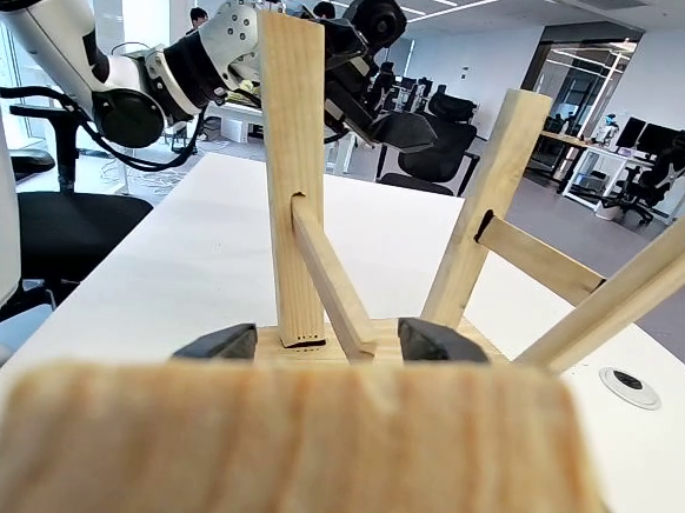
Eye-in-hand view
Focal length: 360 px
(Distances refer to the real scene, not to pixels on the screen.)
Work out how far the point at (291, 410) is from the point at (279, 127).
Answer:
Estimated: 0.172m.
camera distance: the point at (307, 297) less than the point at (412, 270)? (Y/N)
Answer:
Y.
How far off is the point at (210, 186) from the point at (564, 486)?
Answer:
Best guess: 0.677m.
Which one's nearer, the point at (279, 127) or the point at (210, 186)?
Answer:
the point at (279, 127)
